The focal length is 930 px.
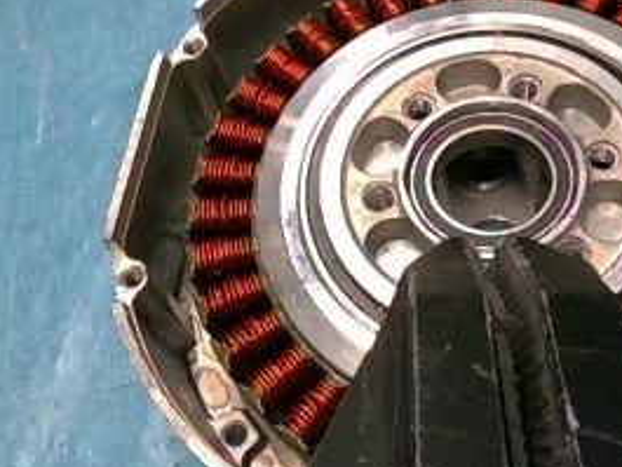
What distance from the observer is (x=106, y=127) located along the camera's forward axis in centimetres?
16.3

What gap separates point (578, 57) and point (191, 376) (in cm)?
6.4

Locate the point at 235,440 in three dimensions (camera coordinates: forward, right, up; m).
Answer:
(0.112, -0.008, -0.024)

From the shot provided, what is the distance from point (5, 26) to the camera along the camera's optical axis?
7.03 inches

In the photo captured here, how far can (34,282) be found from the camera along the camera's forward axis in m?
0.150

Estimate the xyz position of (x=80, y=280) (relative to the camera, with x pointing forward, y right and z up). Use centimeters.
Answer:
(14.9, -3.5, -0.7)

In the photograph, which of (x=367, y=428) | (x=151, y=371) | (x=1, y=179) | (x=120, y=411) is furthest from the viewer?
(x=1, y=179)

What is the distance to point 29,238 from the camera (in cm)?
15.4

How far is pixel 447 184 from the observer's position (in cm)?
12.0

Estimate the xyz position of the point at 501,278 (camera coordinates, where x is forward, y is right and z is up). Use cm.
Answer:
(9.5, 2.0, -0.5)

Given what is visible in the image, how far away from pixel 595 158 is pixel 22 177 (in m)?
0.096

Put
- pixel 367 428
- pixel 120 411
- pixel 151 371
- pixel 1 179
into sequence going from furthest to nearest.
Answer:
pixel 1 179 → pixel 120 411 → pixel 151 371 → pixel 367 428

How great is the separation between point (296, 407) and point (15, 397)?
0.051 metres

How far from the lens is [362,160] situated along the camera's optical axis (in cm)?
12.0

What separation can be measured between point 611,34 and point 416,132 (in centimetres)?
2.9

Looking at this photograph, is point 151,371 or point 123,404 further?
point 123,404

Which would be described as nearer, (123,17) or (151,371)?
(151,371)

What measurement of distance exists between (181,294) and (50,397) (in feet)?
0.105

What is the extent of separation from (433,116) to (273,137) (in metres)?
0.021

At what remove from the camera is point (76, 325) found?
5.73 inches

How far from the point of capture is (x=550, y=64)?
11.9 centimetres

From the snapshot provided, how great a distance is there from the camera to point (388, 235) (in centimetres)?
11.7

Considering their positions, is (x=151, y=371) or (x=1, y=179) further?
(x=1, y=179)
